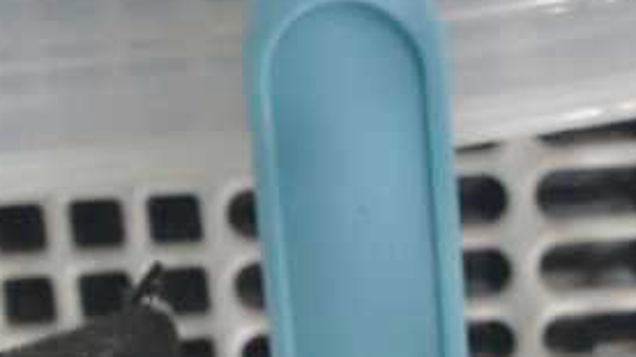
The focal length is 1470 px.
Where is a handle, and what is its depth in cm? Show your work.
Position in the image: (344, 61)
Opposite edges: (265, 270), (460, 253)
Size in the image = √((460 - 265)² + (270 - 253)²) = 196 px
Actual size ≈ 2.5 cm
Depth = focal length · actual size / size in the image = 1470 · 2.5 / 196 = 18.8 cm
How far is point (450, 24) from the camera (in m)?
0.184
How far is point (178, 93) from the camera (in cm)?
18.8
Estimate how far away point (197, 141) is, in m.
0.190
